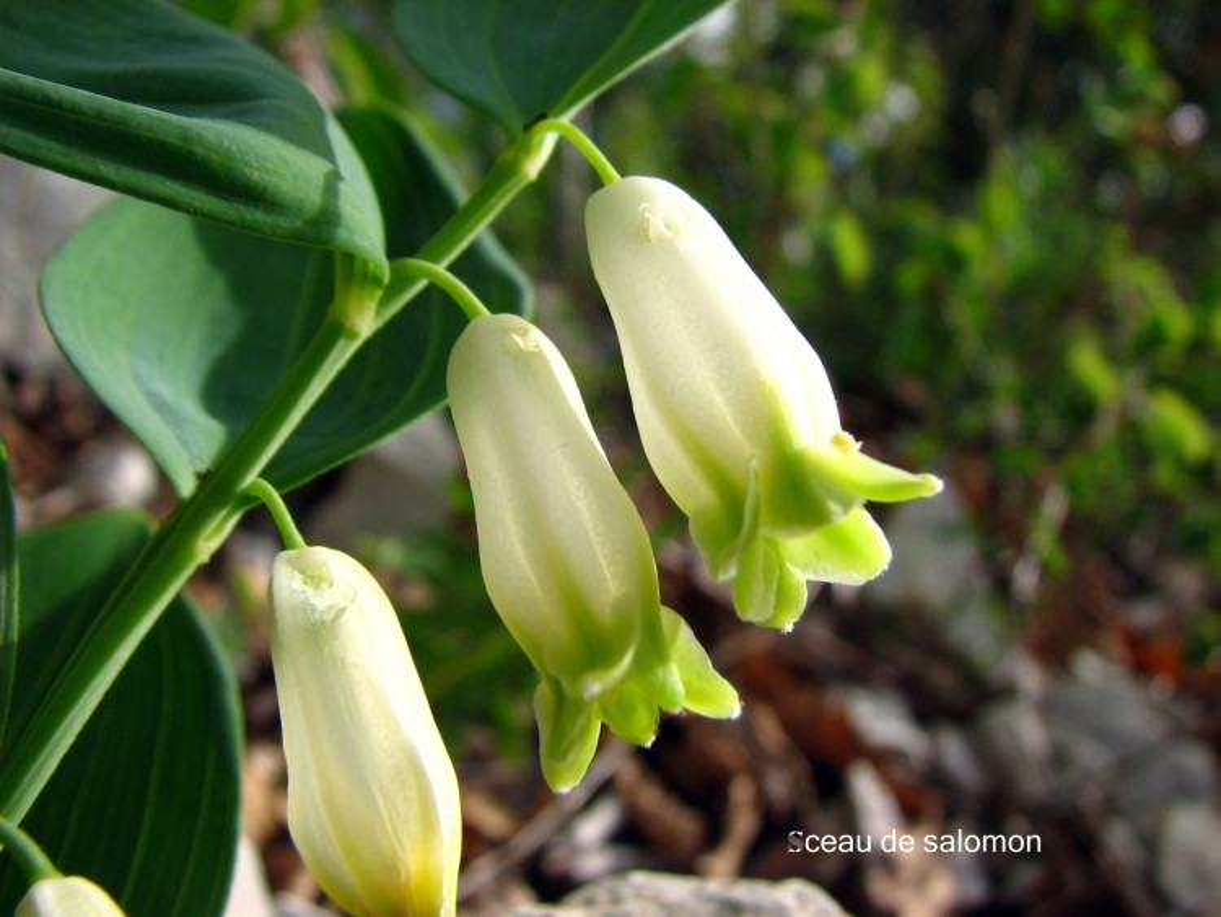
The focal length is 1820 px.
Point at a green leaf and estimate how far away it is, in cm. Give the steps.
Position in the image: (254, 320)
Endpoints: (62, 349), (521, 280)
Size in pixels = √((521 − 62)² + (349 − 280)²) = 464 px
Real size ≈ 2.7 cm
Distance from the camera = focal length × real size / size in pixels = 1820 × 2.7 / 464 = 10.6 cm
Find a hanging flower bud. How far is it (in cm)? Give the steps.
Position in the image: (568, 552)
Endpoints: (481, 318), (637, 741)
Size in pixels = √((637 − 481)² + (741 − 318)²) = 451 px
Real size ≈ 2.0 cm
Distance from the camera = focal length × real size / size in pixels = 1820 × 2.0 / 451 = 8.1 cm
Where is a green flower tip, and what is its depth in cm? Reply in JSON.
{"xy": [630, 702], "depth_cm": 8.1}
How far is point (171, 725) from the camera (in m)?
0.099
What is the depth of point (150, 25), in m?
0.092
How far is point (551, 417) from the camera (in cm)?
8.3
